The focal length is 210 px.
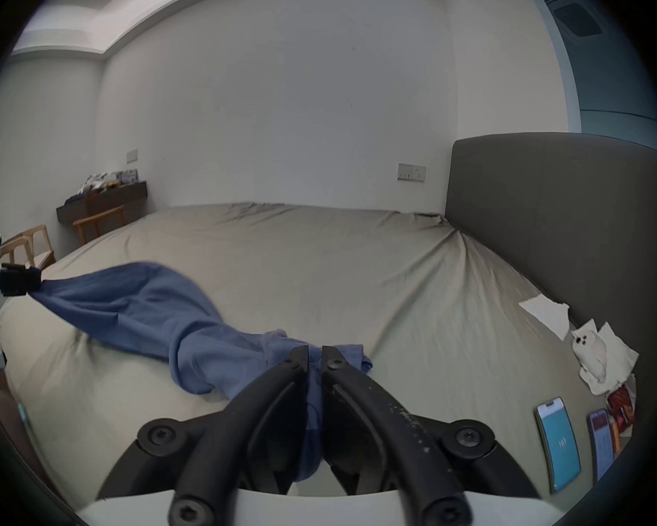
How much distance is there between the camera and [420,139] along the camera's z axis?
1.055 meters

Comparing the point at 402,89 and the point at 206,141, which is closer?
the point at 402,89

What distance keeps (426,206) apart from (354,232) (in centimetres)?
69.4

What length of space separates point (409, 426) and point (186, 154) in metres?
1.713

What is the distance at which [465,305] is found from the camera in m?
0.414

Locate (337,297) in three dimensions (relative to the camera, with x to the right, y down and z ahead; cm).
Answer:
(1.8, 7.3, 44.0)

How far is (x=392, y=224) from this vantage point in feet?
3.230

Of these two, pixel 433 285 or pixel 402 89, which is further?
pixel 402 89

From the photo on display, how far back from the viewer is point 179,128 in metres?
1.060

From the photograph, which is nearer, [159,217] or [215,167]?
[159,217]

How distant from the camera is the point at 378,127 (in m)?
1.049

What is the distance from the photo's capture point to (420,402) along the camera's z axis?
227 millimetres

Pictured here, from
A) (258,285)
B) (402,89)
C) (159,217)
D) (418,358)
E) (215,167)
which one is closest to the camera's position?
(418,358)

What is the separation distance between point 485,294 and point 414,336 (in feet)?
0.925

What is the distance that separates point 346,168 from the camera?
117.0 cm

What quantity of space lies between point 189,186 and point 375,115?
4.376ft

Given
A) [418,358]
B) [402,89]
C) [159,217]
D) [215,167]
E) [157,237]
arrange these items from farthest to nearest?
1. [215,167]
2. [159,217]
3. [402,89]
4. [157,237]
5. [418,358]

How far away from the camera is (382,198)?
1.233 meters

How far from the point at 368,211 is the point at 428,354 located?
1.013 metres

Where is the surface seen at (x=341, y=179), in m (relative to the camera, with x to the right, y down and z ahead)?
(0.082, -0.499, 1.200)

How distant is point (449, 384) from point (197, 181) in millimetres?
1656

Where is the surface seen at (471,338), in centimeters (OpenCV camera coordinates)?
(26.8, 14.3, 32.4)

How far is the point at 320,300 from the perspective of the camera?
42.9 centimetres
